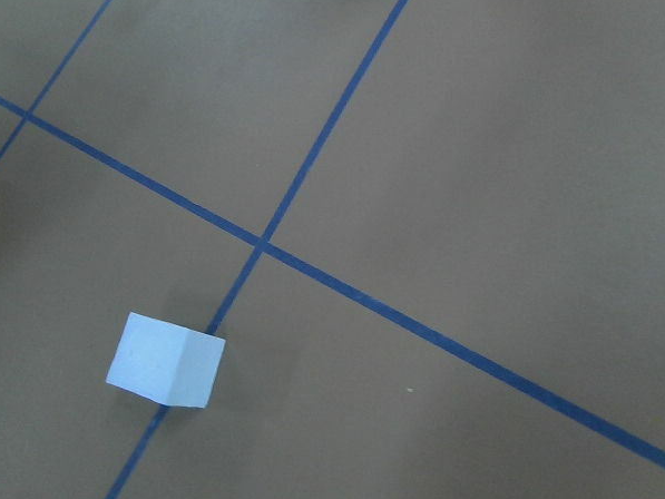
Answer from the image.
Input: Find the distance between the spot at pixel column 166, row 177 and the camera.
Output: Close to 55.0 cm.
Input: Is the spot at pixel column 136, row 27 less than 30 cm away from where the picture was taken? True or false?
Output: False.
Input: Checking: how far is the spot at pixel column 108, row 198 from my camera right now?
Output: Depth: 56.5 cm.
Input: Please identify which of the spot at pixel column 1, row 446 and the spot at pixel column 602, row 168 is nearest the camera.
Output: The nearer one is the spot at pixel column 602, row 168.
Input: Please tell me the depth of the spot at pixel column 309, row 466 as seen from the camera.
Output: That's 41.0 cm.
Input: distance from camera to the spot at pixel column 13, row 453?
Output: Close to 49.5 cm.
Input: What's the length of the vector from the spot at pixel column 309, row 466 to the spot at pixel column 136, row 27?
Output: Estimated: 56.8 cm.
